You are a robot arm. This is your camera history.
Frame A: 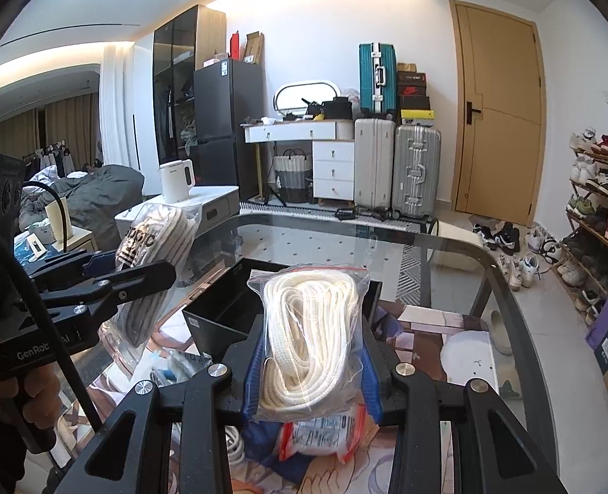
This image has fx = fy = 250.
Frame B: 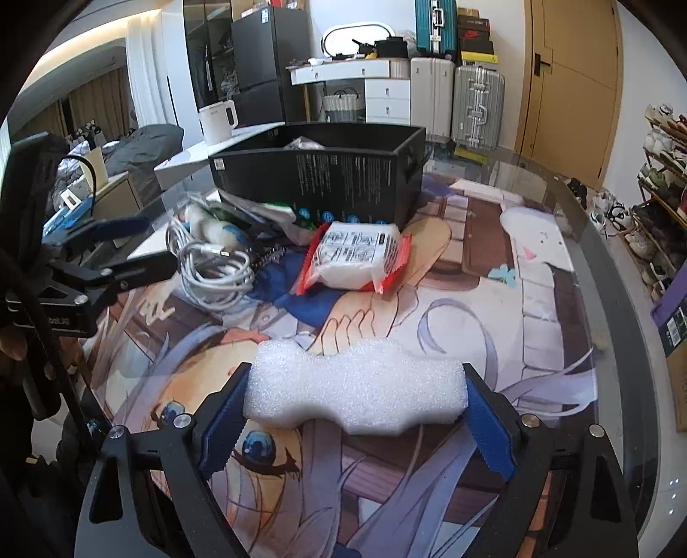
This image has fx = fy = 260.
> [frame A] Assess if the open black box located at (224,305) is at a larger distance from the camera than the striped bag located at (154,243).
Yes
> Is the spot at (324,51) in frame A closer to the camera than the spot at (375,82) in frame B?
No
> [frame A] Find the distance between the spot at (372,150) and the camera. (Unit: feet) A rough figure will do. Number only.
6
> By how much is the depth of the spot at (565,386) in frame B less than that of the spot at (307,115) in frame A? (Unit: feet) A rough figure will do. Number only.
6
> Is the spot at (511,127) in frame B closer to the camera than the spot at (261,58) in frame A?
Yes
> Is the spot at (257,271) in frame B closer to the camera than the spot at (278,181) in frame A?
Yes
